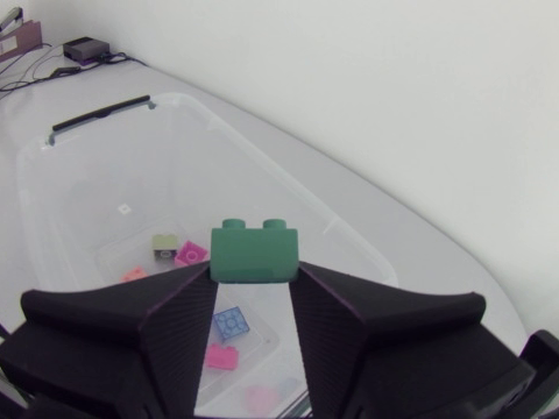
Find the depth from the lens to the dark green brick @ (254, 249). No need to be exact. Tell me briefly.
Around 0.10 m.
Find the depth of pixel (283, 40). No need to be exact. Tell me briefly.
Around 0.46 m.
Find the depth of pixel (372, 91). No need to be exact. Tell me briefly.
Around 0.44 m.
